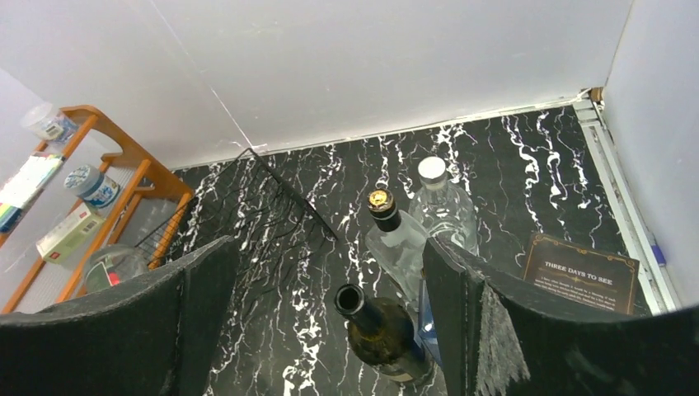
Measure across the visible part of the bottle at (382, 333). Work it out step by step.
Physical span ~ 7.1 cm
Edge pixels: (352, 349), (411, 320)
Apparent span = sqrt((411 - 352)**2 + (349 - 320)**2) = 66 px
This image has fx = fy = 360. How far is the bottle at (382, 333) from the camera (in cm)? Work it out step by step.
Distance from the camera = focal length * physical span / apparent span = 360 * 7.1 / 66 = 38.7 cm
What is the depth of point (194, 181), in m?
0.931
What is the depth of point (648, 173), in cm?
54.8
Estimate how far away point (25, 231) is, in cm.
77.7
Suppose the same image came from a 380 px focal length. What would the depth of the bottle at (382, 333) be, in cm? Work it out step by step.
Distance from the camera = focal length * physical span / apparent span = 380 * 7.1 / 66 = 40.9 cm
